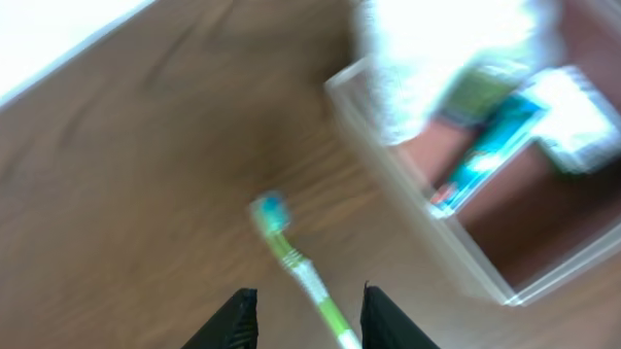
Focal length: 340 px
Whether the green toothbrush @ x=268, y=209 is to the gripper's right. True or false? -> false
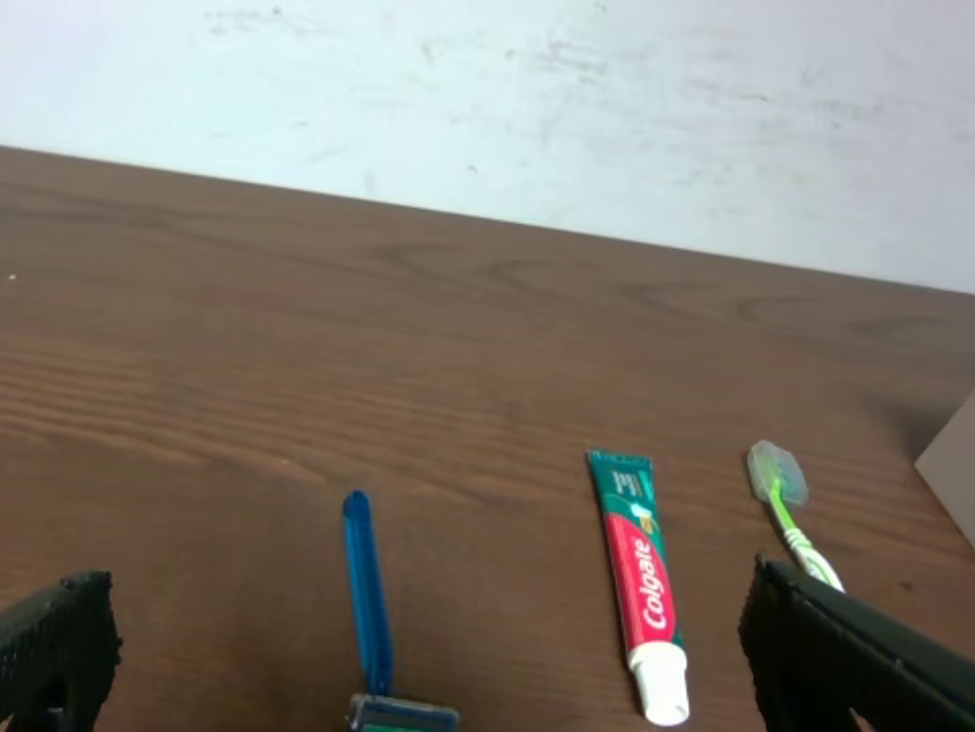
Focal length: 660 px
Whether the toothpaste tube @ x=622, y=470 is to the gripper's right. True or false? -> true
